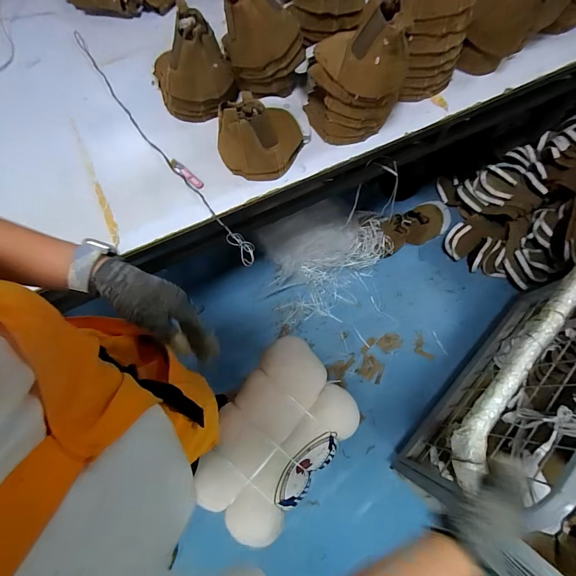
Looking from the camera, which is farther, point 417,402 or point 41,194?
point 417,402

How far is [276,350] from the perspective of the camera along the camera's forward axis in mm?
959

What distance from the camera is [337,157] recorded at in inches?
32.64

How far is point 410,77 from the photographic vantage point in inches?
32.28

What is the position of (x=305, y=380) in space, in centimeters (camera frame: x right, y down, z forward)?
(4.9, 25.7, 92.5)

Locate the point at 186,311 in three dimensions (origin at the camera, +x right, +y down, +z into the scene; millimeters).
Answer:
(-128, 30, 420)

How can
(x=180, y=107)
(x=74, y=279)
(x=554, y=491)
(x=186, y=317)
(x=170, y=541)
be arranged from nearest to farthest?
1. (x=170, y=541)
2. (x=74, y=279)
3. (x=186, y=317)
4. (x=554, y=491)
5. (x=180, y=107)

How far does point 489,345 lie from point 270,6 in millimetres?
1296

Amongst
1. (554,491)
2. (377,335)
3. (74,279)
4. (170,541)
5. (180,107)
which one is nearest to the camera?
(170,541)

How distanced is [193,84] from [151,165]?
0.717ft

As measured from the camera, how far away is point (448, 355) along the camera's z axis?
1.45 meters

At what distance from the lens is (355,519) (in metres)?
1.21

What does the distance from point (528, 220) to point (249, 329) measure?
4.453 ft

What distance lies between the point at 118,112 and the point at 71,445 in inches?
36.55

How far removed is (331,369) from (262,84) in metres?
1.10

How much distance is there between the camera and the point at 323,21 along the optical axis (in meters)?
0.81

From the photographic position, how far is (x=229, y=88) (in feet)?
2.73

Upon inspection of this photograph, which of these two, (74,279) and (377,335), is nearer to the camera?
(74,279)

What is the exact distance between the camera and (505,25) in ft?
2.64

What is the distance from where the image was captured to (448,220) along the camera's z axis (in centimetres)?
168.5

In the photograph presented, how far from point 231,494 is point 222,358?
28.55 inches

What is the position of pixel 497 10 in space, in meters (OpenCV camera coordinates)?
(0.497, -0.658, 0.789)

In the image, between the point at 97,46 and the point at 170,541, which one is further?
the point at 97,46
